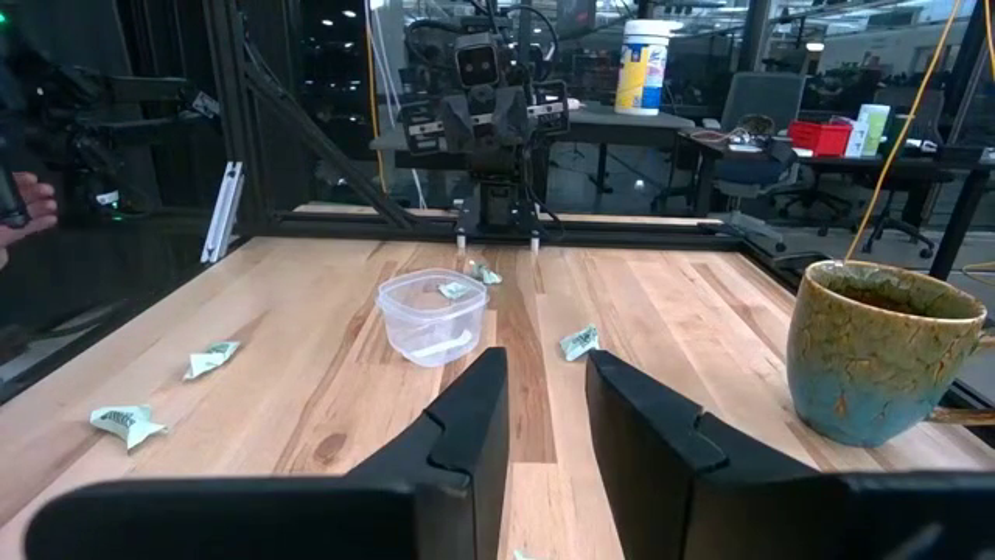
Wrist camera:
Q: Does the left half of the photo contain more or less of the mug than the right half?
Options: more | less
A: less
Q: If the gripper was sweeping rightward in the camera view to line up with the mug and stopped now, which describes its error, stopped short or overshot?
Options: overshot | stopped short
A: stopped short
